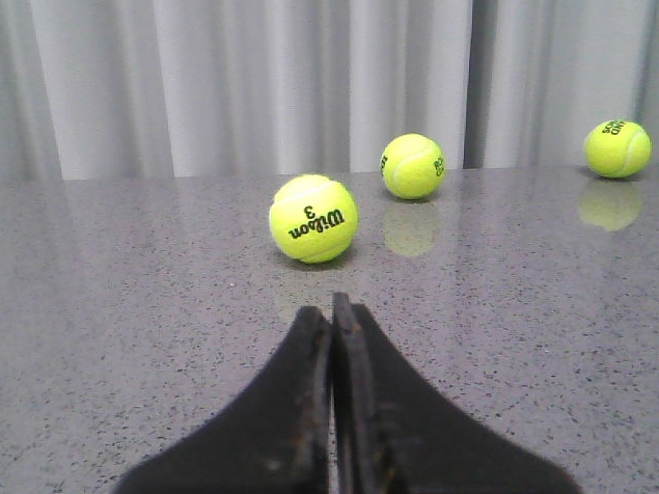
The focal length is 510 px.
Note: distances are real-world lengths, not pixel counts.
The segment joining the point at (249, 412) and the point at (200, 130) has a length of 62.0 centimetres.
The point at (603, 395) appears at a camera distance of 24.8 centimetres.
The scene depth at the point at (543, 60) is 63.7 centimetres.
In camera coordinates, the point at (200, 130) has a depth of 65.0 centimetres.
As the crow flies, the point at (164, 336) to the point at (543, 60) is 57.2 centimetres.
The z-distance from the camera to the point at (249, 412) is 7.4 centimetres.
